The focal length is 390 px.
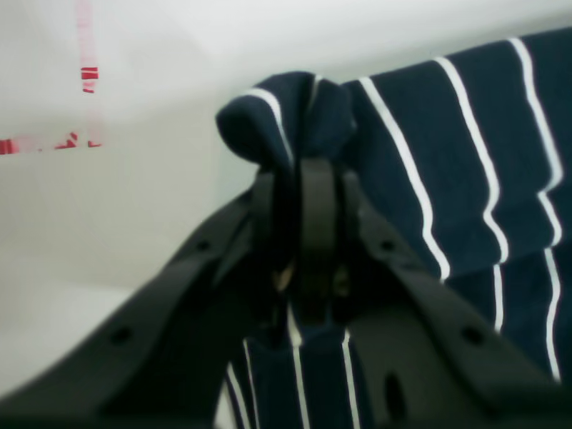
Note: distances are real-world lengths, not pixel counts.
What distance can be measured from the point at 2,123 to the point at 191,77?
11.3 cm

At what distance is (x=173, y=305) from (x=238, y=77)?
0.16m

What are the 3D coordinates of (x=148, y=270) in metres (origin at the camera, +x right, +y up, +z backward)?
(-0.075, -0.031, -0.214)

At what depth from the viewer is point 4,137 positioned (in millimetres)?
224

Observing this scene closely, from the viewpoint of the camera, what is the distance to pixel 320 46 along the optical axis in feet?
0.65

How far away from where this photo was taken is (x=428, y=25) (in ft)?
0.63

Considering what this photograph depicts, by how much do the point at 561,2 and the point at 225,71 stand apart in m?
0.17

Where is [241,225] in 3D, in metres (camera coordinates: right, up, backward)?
(-0.011, -0.003, -0.096)

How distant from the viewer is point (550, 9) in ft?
0.60

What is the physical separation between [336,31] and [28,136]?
18.0 cm

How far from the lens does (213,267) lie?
82mm

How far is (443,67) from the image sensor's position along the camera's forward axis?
0.540 ft

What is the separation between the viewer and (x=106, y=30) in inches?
8.45

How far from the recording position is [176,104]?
21.1 centimetres

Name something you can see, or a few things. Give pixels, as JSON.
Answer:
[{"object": "T-shirt", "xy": [550, 161]}]
